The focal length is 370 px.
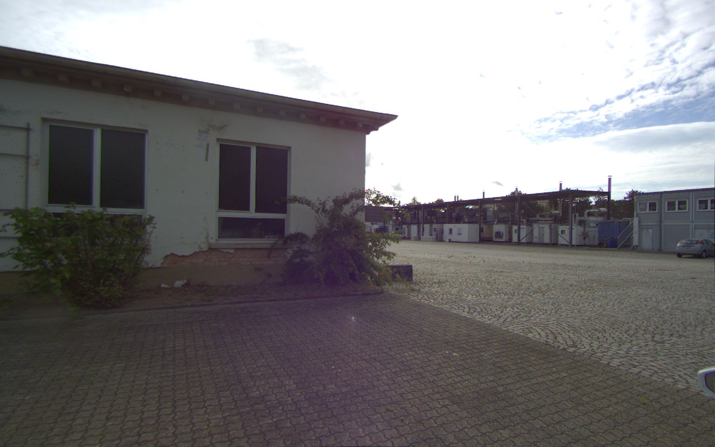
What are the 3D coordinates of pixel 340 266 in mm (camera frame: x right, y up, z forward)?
(-433, -834, 7978)

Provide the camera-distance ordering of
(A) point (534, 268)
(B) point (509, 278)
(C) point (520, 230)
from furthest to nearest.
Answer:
(C) point (520, 230), (A) point (534, 268), (B) point (509, 278)

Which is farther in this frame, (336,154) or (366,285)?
(336,154)

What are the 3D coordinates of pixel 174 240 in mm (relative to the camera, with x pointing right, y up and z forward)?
(-3857, -294, 7633)

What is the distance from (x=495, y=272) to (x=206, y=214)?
9296 millimetres

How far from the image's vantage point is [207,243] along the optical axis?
7.87 meters

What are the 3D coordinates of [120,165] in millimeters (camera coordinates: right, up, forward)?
(-8182, 1980, 12506)

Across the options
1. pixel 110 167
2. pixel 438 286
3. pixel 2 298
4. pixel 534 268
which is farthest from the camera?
pixel 534 268

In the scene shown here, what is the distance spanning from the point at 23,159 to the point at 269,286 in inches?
191

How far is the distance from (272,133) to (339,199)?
2.16 meters

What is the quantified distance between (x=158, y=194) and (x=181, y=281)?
178 cm

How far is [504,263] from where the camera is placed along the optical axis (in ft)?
54.7

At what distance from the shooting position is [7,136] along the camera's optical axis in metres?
6.44

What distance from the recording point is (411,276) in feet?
35.3

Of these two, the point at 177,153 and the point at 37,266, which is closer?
the point at 37,266

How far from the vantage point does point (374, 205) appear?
8.35 metres

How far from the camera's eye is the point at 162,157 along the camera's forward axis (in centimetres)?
751

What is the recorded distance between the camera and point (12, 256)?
547 cm

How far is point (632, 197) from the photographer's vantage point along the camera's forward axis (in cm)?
3920

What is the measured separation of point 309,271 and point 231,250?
1809 mm

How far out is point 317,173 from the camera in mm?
9023

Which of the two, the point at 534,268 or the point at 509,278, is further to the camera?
the point at 534,268

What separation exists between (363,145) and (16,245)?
7.34 m
